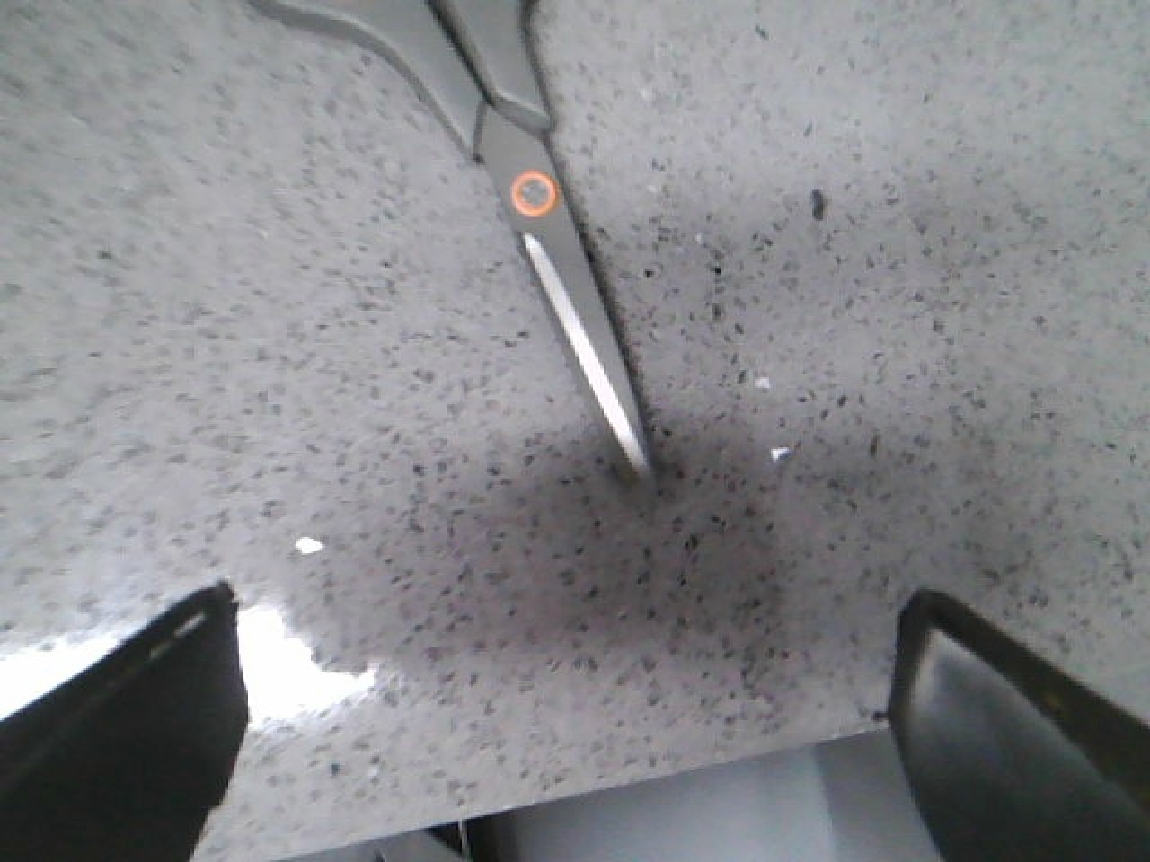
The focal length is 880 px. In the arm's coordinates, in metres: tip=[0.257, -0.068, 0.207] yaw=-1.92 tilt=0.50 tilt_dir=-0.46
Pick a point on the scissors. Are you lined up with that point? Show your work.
Scissors: pixel (541, 236)
Going straight down, the gripper lands at: (561, 600)
Gap right in the image ≈ -0.003 m
Gap up in the image ≈ 0.086 m
Image right, in the arm's axes = (cos(yaw), sin(yaw)) = (cos(-1.92), sin(-1.92)) = (-0.342, -0.940)
Image up, in the arm's axes = (-sin(yaw), cos(yaw)) = (0.940, -0.342)
Move = gap right × image right + gap up × image up = -0.003 × (-0.342, -0.940) + 0.086 × (0.940, -0.342) = (0.082, -0.027) m
New position = tip + move = (0.257, -0.068) + (0.082, -0.027) = (0.339, -0.095) m
Length of the move = √(0.082² + (-0.027)²) = 0.086 m
Lined up (within 0.02 m)? 0.086 ≥ 0.02, so no
